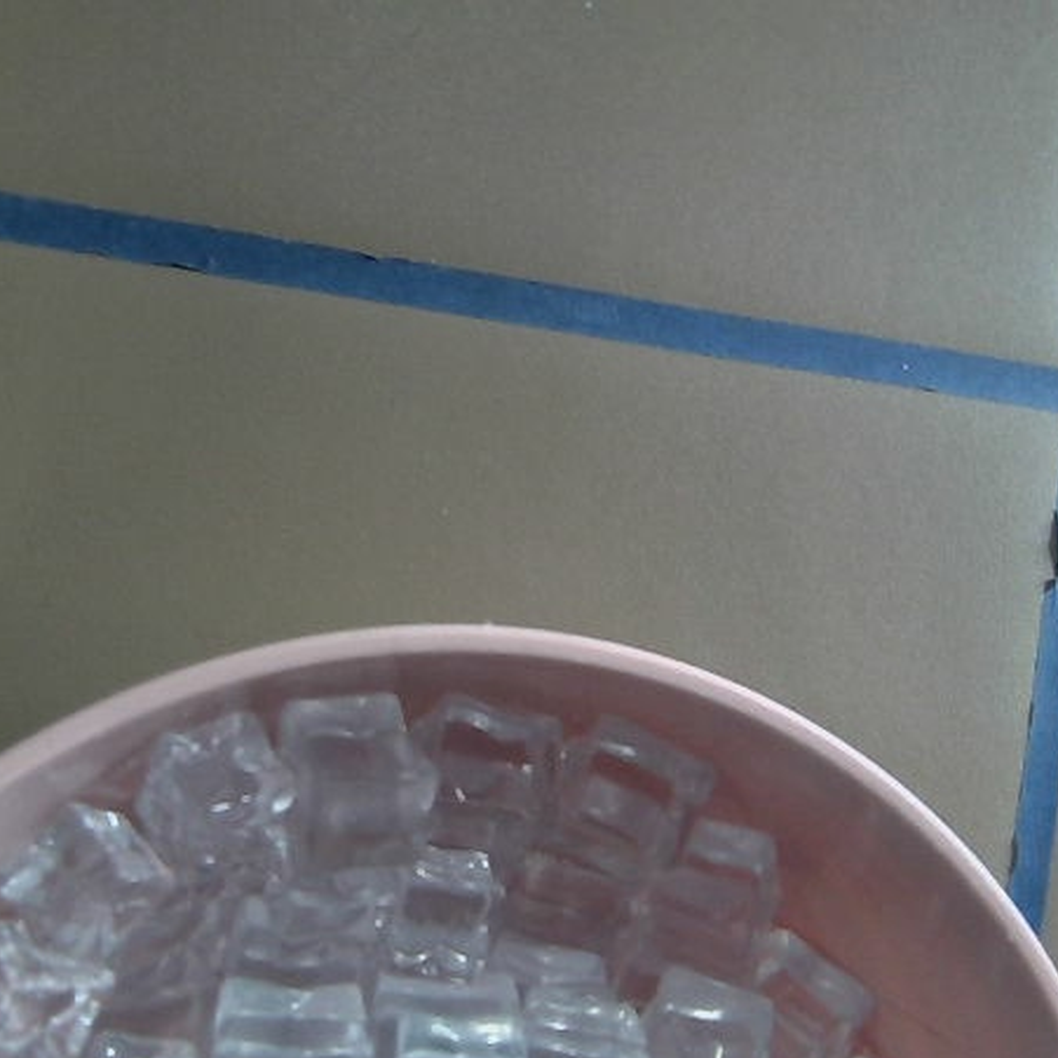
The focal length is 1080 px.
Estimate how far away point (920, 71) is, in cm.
25.3
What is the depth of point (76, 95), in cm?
22.9
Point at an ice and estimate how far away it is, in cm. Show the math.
Position in the image: (292, 1056)
Edge pixels: (212, 1052), (369, 1052)
Size in the image = 369 - 212 = 157 px
Physical size ≈ 2.6 cm
Distance from the camera = focal length * physical size / size in the image = 1080 * 2.6 / 157 = 17.9 cm
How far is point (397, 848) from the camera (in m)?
0.186
